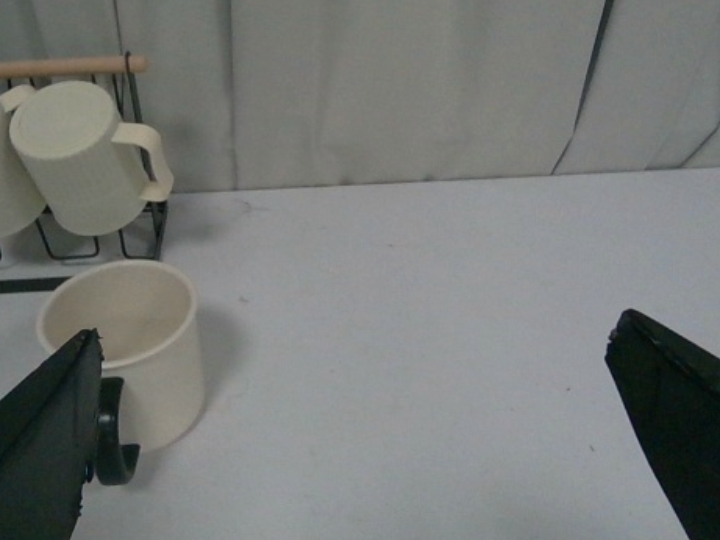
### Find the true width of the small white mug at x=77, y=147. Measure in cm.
9 cm

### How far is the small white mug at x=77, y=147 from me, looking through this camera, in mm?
420 mm

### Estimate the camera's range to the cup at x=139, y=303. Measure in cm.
43 cm

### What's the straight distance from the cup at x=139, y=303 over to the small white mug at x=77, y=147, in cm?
12 cm

